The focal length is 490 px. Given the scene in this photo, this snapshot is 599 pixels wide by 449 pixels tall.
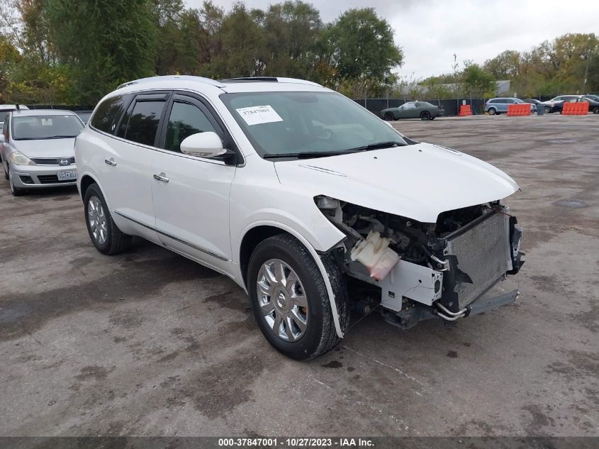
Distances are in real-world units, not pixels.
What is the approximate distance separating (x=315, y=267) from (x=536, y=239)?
4043mm

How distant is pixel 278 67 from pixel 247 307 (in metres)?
50.5

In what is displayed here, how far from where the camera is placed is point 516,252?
3.70 m

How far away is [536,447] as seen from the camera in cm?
252

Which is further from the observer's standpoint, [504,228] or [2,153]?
[2,153]

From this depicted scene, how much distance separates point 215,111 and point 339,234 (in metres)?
1.64

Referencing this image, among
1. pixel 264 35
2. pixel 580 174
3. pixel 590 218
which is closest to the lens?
pixel 590 218

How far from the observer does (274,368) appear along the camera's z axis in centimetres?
330

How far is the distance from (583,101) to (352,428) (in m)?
47.0

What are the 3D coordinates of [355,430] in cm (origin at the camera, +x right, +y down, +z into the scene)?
(31, 112, 268)

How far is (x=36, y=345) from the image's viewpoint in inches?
147

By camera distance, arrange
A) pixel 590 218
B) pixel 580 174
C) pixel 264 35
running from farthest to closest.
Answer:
pixel 264 35 → pixel 580 174 → pixel 590 218

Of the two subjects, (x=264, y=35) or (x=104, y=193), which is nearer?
(x=104, y=193)

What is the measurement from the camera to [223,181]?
12.1ft

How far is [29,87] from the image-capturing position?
28750 millimetres

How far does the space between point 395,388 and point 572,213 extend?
17.9 ft

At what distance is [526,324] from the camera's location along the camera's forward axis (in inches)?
151

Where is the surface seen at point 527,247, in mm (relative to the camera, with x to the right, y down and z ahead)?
(2636, 270, 5672)

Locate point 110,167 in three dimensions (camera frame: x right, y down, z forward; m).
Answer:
(-1.99, -0.60, 5.16)

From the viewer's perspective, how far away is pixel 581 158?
42.2 ft

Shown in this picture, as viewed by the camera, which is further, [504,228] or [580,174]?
[580,174]

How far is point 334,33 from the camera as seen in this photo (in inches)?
2295

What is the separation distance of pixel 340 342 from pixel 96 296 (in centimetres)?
244
